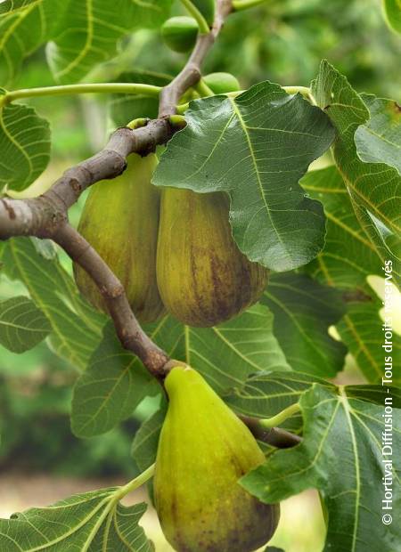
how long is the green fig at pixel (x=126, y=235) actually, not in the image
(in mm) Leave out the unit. 79
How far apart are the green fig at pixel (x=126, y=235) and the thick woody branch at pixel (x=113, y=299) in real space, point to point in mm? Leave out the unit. 44
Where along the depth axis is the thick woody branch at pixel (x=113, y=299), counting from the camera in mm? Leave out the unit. 594
